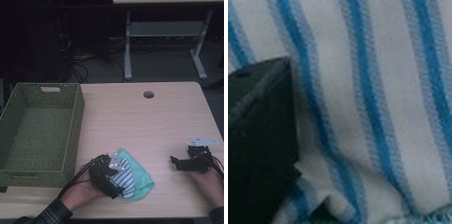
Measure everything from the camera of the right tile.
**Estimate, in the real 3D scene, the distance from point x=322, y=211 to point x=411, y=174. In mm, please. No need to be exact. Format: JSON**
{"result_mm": 20}

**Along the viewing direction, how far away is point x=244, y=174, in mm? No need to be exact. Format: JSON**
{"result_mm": 76}

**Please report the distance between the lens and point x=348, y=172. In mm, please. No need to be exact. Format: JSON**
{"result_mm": 96}

